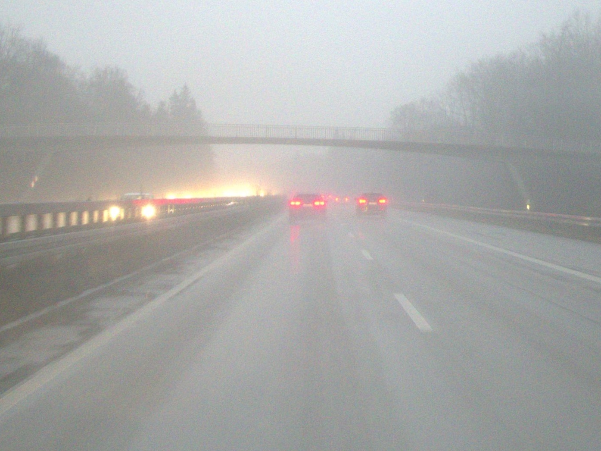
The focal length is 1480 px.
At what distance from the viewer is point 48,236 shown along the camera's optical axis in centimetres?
2392

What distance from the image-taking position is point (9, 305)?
17.1 m

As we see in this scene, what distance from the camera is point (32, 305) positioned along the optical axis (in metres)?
17.6

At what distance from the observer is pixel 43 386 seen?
1168cm

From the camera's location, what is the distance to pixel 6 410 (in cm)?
1034

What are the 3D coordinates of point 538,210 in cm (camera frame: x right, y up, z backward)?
(1082, 69, -6681)

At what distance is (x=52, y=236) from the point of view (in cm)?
2408

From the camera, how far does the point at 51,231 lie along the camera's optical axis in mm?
24086

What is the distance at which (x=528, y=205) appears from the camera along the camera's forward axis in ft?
220

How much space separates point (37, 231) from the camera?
22678 millimetres

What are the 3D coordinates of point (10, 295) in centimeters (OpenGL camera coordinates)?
(-358, -85, -1836)
